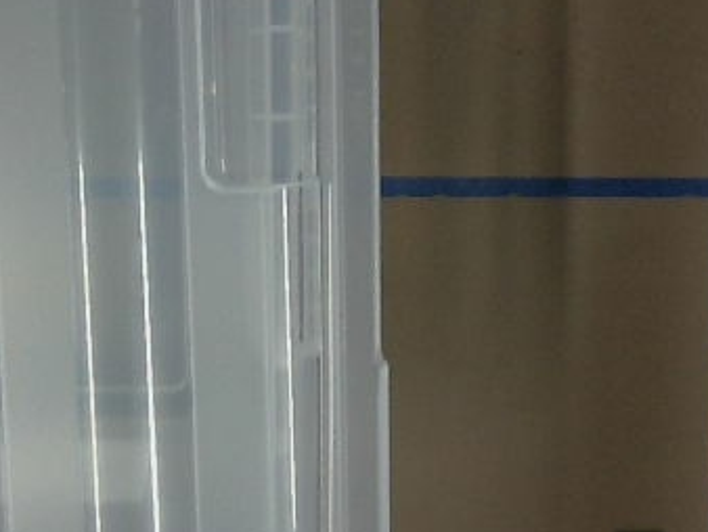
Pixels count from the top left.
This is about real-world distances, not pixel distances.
**Please estimate how far point (396, 455) lies from point (637, 191).**
18.0 cm.

**From this vantage point, how far off is point (528, 264)?**
50.3 cm.

**Point (493, 432) from point (698, 526), distance?**
11.9 cm.

**Depth-wise, which is further back, point (396, 455) or point (371, 432)?**
Point (396, 455).

**Are the camera and point (637, 191) less than 30 cm apart? Return a boolean.**
False

**depth of point (522, 476)**
52.3 cm.

**is point (698, 526) further away than 100 cm from cam
Return a boolean.**
False

